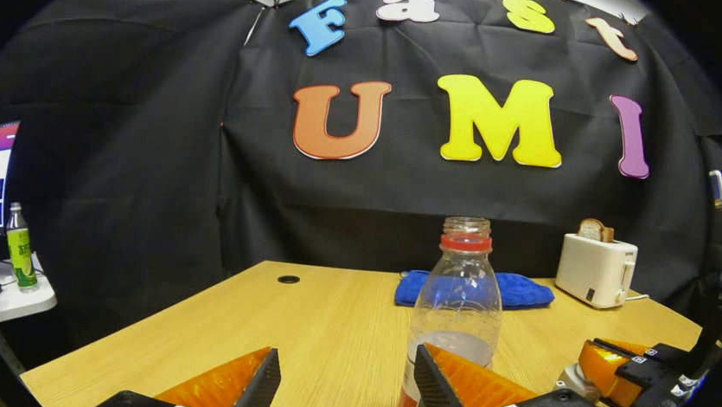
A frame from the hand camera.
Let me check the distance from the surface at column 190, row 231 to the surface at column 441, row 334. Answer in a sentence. Going straight from the surface at column 190, row 231 to the surface at column 441, row 334 covers 77.8 cm.
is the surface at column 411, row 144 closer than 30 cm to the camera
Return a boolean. False
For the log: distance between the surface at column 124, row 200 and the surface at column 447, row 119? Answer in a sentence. From the surface at column 124, row 200 to the surface at column 447, row 119 it is 88.3 cm.
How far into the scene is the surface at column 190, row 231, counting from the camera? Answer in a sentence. From the viewpoint of this photo, the surface at column 190, row 231 is 69.7 cm away.
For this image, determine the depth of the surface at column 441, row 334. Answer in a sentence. The distance between the lens and the surface at column 441, row 334 is 14.4 cm.
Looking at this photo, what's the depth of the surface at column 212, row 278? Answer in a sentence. The depth of the surface at column 212, row 278 is 74.5 cm.
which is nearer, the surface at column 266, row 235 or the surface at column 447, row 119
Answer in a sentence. The surface at column 266, row 235 and the surface at column 447, row 119 differ in depth, and the closer of them is the surface at column 447, row 119.
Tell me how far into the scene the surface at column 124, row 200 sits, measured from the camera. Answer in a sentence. Measured from the camera, the surface at column 124, row 200 is 53.1 cm away.
